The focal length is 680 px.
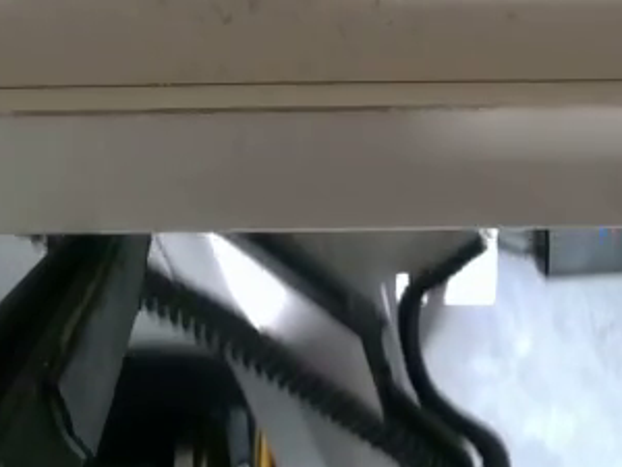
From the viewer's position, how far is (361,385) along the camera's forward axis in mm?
447

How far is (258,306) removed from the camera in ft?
1.418

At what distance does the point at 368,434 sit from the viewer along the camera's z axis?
1.473ft

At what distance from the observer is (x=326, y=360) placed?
442 mm

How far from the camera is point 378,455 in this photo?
45.2 centimetres

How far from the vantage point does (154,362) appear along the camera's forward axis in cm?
46.7

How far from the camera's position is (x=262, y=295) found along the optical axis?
43.1cm

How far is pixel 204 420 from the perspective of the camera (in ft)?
1.555

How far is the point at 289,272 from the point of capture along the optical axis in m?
0.430
